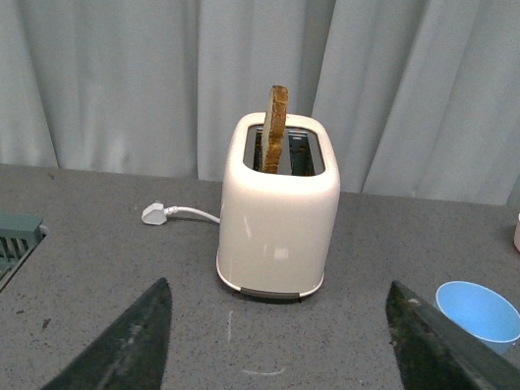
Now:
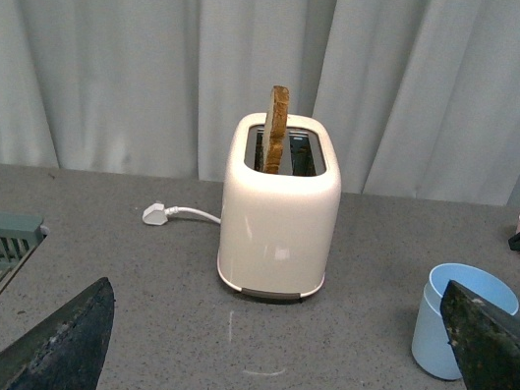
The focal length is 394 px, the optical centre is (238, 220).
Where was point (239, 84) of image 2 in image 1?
[238, 84]
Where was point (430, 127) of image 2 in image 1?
[429, 126]
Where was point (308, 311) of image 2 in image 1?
[307, 311]
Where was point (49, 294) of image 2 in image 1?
[48, 294]
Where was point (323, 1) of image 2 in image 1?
[323, 0]
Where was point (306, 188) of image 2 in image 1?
[305, 187]
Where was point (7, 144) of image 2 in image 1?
[6, 144]
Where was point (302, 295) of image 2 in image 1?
[301, 294]
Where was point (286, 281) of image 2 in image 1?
[285, 281]
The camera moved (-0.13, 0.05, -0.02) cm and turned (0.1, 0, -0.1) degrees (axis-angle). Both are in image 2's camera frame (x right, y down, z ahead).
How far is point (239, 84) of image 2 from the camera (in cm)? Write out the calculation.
Same point in image 1: (238, 84)
Lens distortion: small
Without the rotation = (238, 84) rotated by (-0.1, 0, 0.1) degrees = (238, 85)
Disparity in x = 238 - 239 = -1 px, too small to triangulate
Estimated depth: about 62.5 cm
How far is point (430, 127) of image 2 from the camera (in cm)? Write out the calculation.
Same point in image 1: (429, 126)
Lens distortion: small
Without the rotation = (429, 126) rotated by (-0.1, 0, 0.1) degrees = (429, 127)
Disparity in x = 429 - 430 = -1 px, too small to triangulate
Estimated depth: about 63.0 cm
